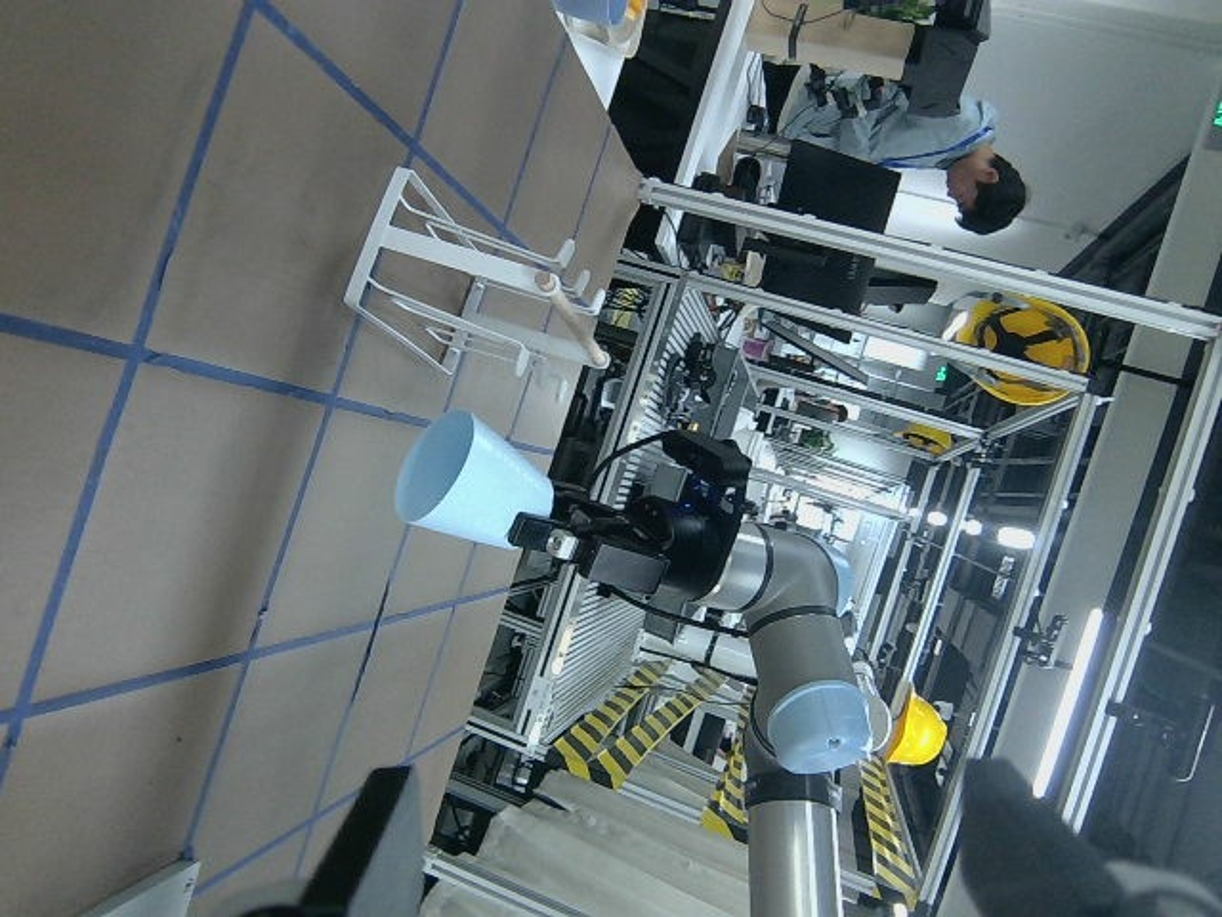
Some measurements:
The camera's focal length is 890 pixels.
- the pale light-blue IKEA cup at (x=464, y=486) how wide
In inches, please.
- 3.2 inches, roughly.
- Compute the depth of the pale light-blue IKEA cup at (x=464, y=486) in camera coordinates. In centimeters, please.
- 54.7 centimeters from the camera.
